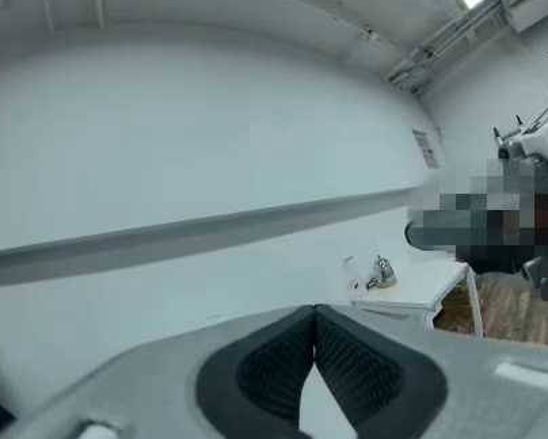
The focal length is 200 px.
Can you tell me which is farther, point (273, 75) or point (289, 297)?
point (273, 75)

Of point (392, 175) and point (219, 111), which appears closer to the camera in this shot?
point (219, 111)

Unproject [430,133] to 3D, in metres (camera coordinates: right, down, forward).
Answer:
(2.259, -1.280, 2.312)

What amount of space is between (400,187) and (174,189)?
177.6 centimetres

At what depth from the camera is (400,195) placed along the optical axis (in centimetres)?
181.1

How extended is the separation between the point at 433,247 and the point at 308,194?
3.699 feet

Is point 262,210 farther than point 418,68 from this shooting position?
No

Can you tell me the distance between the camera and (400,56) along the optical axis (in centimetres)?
174.2

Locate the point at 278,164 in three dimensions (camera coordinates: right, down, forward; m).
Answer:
(0.024, -0.334, 1.225)

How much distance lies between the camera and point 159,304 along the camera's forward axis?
96.8cm

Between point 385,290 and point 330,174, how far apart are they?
0.911 m

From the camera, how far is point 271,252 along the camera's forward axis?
122.8 centimetres

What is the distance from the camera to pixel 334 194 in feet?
4.323

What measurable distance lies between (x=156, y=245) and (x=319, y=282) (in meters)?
0.973

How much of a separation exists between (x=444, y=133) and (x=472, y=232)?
3.569 metres

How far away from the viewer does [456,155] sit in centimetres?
224.0

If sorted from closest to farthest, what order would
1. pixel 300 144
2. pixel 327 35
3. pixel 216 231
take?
pixel 216 231
pixel 300 144
pixel 327 35

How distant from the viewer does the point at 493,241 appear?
0.099 metres

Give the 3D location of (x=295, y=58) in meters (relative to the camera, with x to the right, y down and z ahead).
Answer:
(0.140, -1.476, 1.579)

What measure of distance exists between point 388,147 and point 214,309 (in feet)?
6.490

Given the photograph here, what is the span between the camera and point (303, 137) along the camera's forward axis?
135.5 cm

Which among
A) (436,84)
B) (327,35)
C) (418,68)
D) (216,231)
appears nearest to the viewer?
(216,231)

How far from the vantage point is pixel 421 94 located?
2.464m
